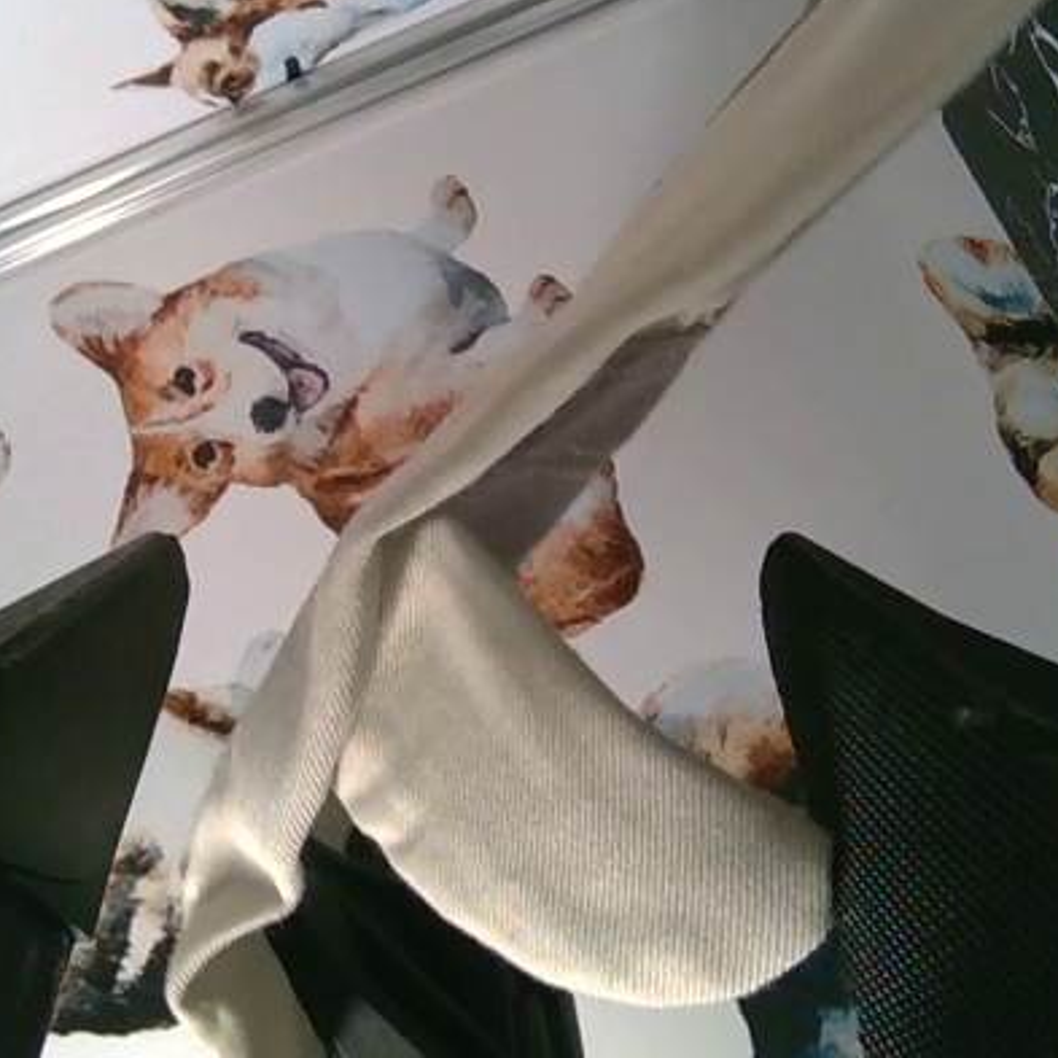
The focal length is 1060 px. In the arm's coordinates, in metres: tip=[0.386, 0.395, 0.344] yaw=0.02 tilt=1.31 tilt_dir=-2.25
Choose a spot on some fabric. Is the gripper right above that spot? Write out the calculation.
Fabric: pixel (588, 849)
Spot straight below the gripper: right of the image
Offset right in the image ≈ 0.032 m (as if seen from straight overhead; perspective puts the point's pixel left of the landing spot)
Offset up in the image ≈ 0.027 m
Image right, in the arm's axes = (cos(yaw), sin(yaw)) = (cos(0.02), sin(0.02)) = (1.000, 0.020)
Image up, in the arm's axes = (-sin(yaw), cos(yaw)) = (-0.020, 1.000)
Move = offset right × image right + offset up × image up = 0.032 × (1.000, 0.020) + 0.027 × (-0.020, 1.000) = (0.031, 0.028) m
Target = tip + move = (0.386, 0.395) + (0.031, 0.028) = (0.417, 0.423) m
Distance to move = √(0.031² + 0.028²) = 0.042 m
Lined up (within 0.02 m)? 0.042 ≥ 0.02, so no
